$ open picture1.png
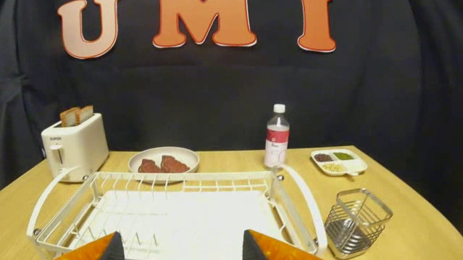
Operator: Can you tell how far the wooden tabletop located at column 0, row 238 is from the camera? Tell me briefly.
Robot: Maybe 0.226 m.
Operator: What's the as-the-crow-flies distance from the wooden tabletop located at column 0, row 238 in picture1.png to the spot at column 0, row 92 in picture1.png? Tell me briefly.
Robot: Around 0.716 m, point to point.
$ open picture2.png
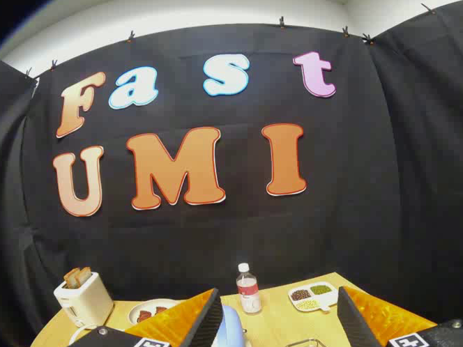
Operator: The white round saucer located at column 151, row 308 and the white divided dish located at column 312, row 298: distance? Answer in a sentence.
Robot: I'd say 0.522 m.
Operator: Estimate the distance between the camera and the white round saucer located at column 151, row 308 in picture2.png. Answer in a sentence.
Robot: I'd say 0.592 m.
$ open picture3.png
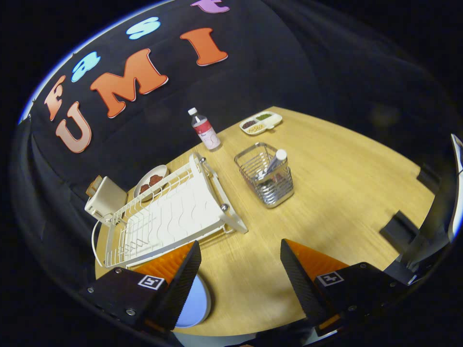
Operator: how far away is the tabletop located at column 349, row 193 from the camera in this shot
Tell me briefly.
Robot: Looks like 0.218 m.
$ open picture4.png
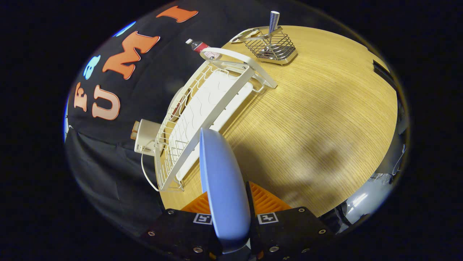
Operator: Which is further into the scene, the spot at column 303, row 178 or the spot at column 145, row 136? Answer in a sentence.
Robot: The farther one is the spot at column 145, row 136.
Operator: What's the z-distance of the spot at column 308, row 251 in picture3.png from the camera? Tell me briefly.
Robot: About 0.102 m.
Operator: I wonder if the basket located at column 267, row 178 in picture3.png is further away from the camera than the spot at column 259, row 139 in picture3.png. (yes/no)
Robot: No.
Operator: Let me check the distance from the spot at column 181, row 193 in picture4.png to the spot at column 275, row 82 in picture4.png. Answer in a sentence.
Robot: My estimate is 0.419 m.
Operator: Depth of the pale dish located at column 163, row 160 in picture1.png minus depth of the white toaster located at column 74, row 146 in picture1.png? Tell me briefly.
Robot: 0.176 m more distance.
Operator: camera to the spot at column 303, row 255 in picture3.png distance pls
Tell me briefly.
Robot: Depth: 0.096 m.
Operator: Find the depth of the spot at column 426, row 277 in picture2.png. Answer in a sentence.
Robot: It's about 0.585 m away.
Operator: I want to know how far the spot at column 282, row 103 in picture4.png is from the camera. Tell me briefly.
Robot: Somewhere near 0.177 m.
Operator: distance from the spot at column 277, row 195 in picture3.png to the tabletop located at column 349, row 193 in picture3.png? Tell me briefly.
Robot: Just about 0.133 m.
